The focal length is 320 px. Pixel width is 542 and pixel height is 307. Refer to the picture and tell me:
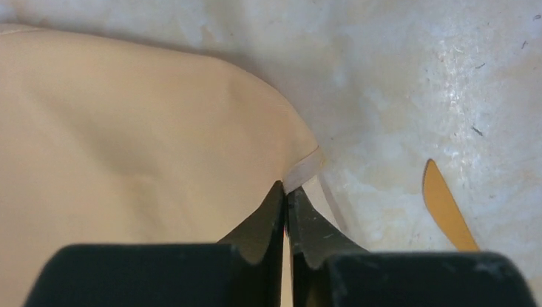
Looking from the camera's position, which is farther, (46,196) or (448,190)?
(46,196)

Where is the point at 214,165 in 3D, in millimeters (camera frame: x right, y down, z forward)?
(-32, 7, 184)

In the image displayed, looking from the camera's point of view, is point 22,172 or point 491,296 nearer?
point 491,296

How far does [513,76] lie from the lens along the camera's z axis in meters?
0.145

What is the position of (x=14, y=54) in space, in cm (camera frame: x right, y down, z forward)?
(-13.6, -5.3, 17.5)

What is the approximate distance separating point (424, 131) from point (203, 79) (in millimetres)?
117

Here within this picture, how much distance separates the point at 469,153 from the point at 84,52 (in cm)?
20.9

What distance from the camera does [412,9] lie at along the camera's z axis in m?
0.142

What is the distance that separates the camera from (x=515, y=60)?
143 mm

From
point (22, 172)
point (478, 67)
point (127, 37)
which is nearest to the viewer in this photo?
point (478, 67)

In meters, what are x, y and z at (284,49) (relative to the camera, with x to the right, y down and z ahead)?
(0.007, -0.052, 0.158)

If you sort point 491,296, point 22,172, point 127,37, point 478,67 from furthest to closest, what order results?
point 22,172
point 127,37
point 478,67
point 491,296

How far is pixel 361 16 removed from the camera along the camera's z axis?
0.147 meters

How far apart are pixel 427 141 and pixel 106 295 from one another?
0.165 metres

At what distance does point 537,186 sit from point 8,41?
0.291m

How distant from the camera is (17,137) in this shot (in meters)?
0.195

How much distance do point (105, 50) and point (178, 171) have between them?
74mm

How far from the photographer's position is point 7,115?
0.190 m

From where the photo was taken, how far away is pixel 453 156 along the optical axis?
0.163 m

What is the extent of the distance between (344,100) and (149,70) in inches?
4.02

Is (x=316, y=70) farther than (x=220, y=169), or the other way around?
(x=220, y=169)

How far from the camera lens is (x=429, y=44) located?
0.480ft

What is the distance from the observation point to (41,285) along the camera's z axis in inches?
1.31
